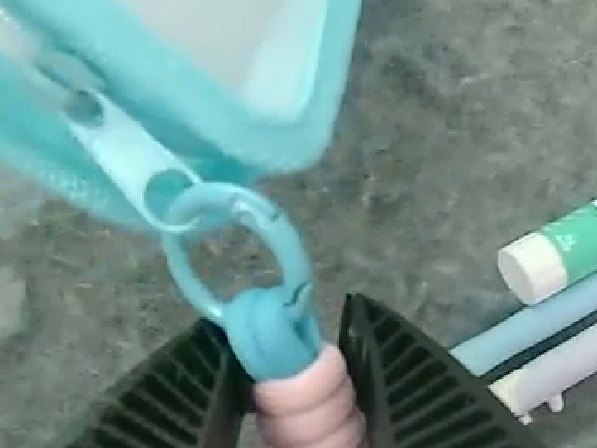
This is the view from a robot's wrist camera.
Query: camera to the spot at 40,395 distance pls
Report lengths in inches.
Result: 8.8 inches
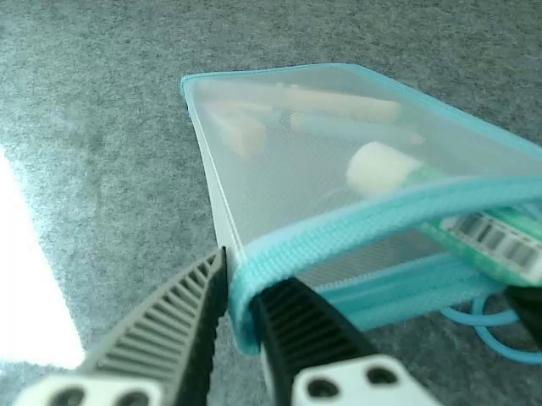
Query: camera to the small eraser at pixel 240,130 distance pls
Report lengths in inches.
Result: 9.4 inches
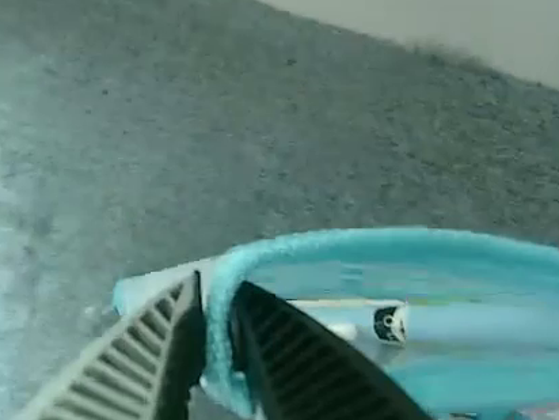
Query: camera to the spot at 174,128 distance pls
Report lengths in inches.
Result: 13.8 inches
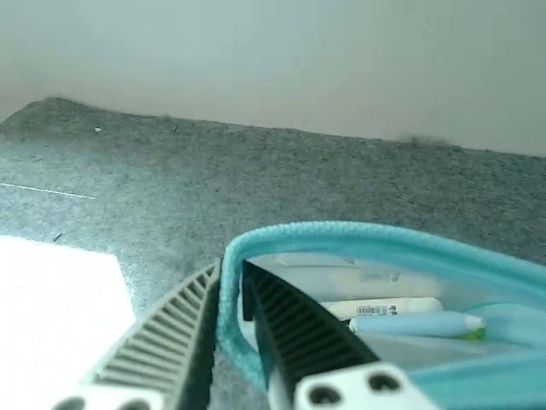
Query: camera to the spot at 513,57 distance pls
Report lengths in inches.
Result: 17.5 inches
